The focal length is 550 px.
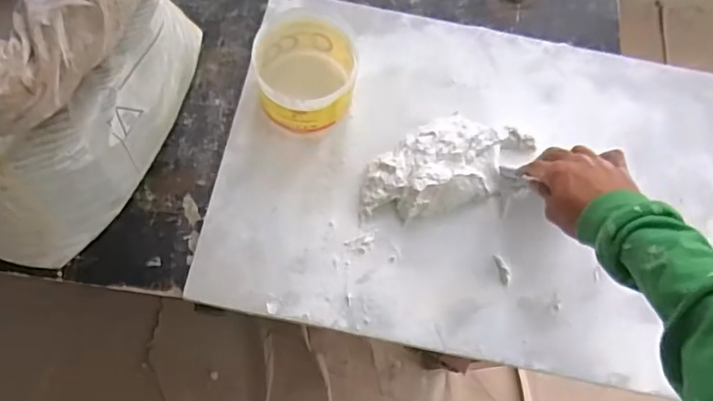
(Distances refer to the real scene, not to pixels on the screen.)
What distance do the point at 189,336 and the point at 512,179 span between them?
0.944 metres

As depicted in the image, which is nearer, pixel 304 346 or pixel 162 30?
pixel 162 30

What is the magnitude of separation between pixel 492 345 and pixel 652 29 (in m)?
1.588

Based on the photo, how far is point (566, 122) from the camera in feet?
2.249

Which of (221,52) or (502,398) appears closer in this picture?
(221,52)

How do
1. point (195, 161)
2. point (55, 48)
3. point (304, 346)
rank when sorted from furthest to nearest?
point (304, 346), point (195, 161), point (55, 48)

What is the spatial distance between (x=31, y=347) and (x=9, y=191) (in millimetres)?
978

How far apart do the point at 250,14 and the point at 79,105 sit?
329 millimetres

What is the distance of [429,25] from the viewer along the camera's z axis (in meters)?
0.702

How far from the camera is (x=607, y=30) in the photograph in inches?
29.16

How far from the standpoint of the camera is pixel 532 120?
2.252ft

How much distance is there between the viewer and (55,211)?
0.504m

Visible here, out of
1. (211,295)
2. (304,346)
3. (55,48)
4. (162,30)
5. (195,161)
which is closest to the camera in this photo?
(55,48)

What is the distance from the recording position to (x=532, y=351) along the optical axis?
0.586 metres

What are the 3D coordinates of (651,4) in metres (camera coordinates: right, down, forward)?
(0.918, -0.612, 1.749)

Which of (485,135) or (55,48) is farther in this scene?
(485,135)

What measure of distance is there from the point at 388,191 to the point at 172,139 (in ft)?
0.854

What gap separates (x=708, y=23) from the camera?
170.6 centimetres

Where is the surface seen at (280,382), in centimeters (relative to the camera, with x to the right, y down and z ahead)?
(-18.1, 43.2, 129.0)

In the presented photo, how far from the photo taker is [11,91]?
0.351m

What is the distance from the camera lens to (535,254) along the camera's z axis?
0.631m

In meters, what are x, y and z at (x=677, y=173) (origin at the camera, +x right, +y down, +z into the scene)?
(0.384, -0.032, 0.672)

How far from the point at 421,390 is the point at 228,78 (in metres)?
0.948
